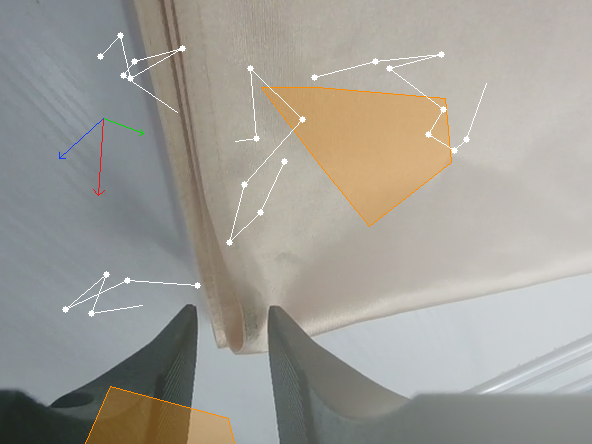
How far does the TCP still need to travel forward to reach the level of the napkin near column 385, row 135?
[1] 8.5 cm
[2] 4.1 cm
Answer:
[2]
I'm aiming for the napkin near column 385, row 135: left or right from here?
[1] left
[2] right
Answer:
[2]
